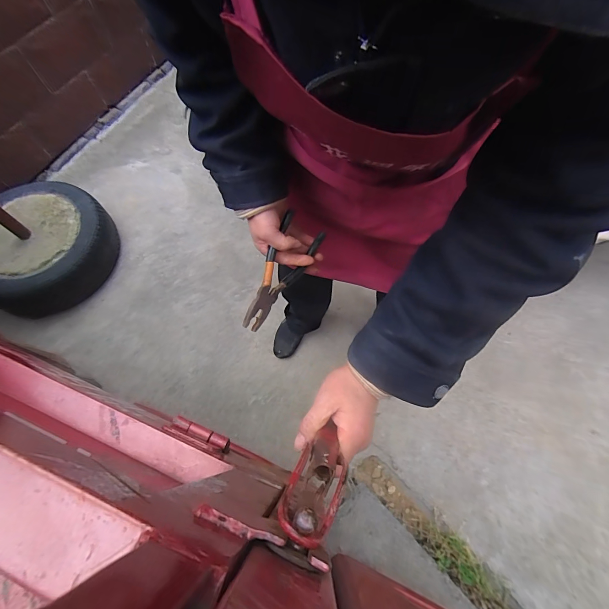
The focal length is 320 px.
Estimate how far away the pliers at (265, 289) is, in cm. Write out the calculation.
Edges: (291, 210), (254, 332)
True size across the line of sight: about 20.2 cm
Apparent size = sqrt((291 - 254)^2 + (332 - 210)^2) = 127 px
Distance = focal length * true size / apparent size = 320 * 20.2 / 127 = 50.9 cm
